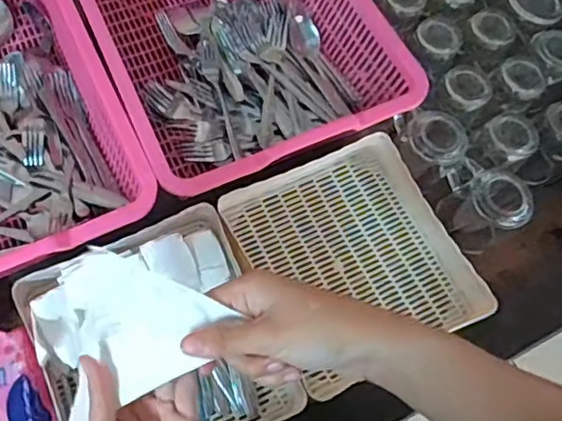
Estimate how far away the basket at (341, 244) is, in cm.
60.7
